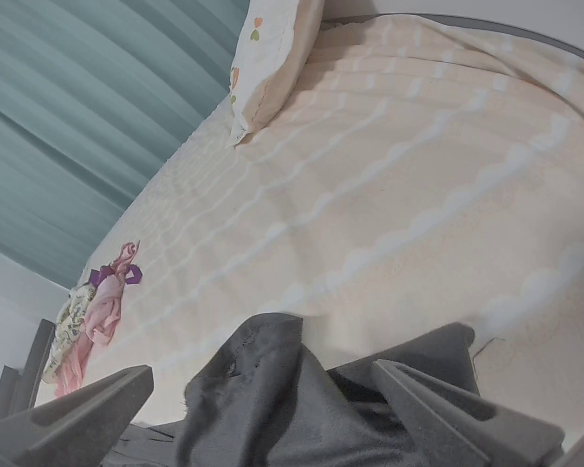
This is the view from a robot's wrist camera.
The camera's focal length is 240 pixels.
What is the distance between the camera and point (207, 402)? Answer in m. 0.144 m
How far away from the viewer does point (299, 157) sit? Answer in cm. 29.4 cm
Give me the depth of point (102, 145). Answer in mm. 1181 mm
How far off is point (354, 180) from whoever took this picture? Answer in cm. 22.1 cm
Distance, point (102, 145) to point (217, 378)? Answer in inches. 65.5 in
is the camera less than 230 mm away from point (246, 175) No
